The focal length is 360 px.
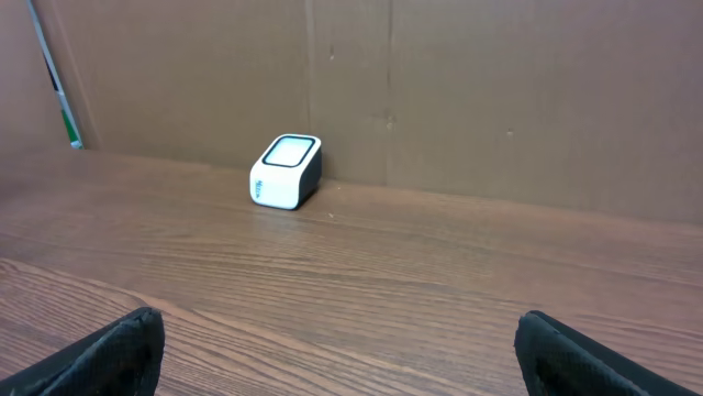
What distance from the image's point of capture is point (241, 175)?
713 mm

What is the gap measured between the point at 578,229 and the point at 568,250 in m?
0.070

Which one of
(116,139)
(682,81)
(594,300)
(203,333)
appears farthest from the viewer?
(116,139)

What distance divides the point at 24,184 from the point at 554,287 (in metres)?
0.912

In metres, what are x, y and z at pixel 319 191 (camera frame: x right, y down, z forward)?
(-0.052, -0.008, 0.634)

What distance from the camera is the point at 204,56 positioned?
2.281ft

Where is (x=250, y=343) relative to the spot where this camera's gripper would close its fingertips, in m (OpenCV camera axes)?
(-0.090, 0.101, 0.233)

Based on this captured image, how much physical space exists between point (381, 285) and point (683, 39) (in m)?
0.484

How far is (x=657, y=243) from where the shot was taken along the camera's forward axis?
0.470 meters

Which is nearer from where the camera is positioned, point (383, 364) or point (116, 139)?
point (383, 364)

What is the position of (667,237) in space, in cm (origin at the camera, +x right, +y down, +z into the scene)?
(43.8, 5.6, 48.4)

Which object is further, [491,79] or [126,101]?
[126,101]

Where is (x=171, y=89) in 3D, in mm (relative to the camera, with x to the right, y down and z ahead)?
(-381, -230, 764)

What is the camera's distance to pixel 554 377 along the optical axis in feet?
0.266

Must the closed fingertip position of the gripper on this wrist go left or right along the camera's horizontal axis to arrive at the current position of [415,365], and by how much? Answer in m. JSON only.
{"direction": "right", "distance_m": 0.058}

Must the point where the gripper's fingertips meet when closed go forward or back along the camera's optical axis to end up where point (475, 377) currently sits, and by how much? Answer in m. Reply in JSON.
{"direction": "forward", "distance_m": 0.197}

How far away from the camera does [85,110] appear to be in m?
0.911

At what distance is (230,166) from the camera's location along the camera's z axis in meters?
0.773

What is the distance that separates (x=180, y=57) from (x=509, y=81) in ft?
2.039

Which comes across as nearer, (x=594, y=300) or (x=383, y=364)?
(x=383, y=364)

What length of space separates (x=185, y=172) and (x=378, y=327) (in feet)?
1.857

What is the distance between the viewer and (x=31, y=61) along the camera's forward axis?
0.879m

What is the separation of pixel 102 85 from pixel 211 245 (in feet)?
2.098

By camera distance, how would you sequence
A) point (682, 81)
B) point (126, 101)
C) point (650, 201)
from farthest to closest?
point (126, 101), point (650, 201), point (682, 81)

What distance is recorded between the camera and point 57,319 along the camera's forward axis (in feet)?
1.170

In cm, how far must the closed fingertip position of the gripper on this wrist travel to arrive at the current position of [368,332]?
26.2

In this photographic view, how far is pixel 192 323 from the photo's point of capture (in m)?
0.350
